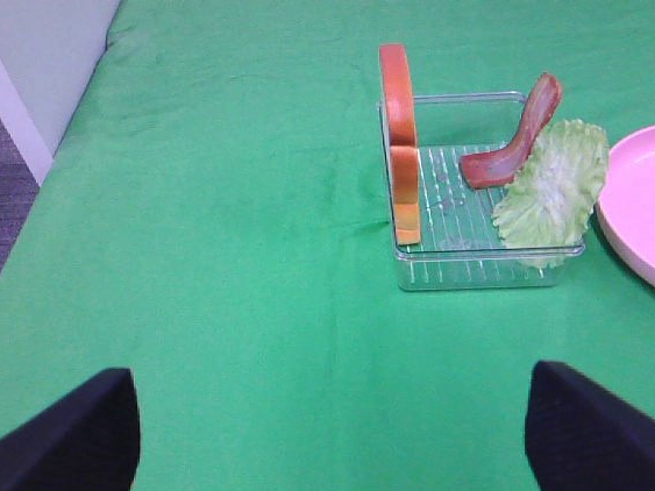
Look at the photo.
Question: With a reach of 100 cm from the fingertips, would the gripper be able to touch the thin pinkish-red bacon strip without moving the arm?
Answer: yes

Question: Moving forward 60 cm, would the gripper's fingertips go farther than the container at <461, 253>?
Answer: yes

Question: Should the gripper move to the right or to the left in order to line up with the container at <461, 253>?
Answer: right

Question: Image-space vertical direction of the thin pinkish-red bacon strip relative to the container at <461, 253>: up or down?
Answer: up

